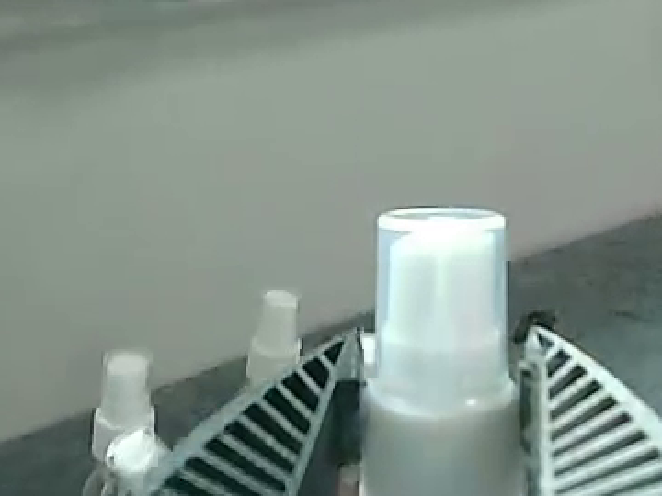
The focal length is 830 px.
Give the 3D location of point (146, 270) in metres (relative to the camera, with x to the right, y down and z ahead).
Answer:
(-0.107, 0.013, 0.492)

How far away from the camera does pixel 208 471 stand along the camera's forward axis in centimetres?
10.5

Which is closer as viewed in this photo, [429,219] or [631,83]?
[429,219]

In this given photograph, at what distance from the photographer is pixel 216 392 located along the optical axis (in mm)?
526

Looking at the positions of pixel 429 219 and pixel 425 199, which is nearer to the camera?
pixel 429 219

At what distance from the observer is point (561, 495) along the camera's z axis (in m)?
0.094

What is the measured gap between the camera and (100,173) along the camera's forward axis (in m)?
0.454

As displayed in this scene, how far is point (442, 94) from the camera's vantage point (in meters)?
0.540

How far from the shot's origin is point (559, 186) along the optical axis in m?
0.631

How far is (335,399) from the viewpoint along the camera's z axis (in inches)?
4.94

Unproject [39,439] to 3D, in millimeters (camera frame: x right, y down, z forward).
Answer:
(-168, 111, 499)

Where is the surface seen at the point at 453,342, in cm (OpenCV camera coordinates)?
(1.8, 1.4, 12.2)

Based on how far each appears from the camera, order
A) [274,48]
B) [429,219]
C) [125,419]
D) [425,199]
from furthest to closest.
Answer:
[425,199] > [274,48] > [125,419] > [429,219]

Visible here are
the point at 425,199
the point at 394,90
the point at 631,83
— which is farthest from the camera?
the point at 631,83

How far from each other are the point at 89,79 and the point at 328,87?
5.45 inches

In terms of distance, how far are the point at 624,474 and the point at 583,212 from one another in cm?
59.1

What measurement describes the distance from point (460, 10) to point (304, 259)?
18.9cm

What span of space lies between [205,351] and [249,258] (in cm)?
6.7

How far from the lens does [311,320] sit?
1.856ft

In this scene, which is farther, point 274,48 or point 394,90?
point 394,90

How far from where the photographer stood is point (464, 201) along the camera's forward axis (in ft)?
1.935

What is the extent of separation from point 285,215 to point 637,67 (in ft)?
0.992

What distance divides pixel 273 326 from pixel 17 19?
18.0 cm
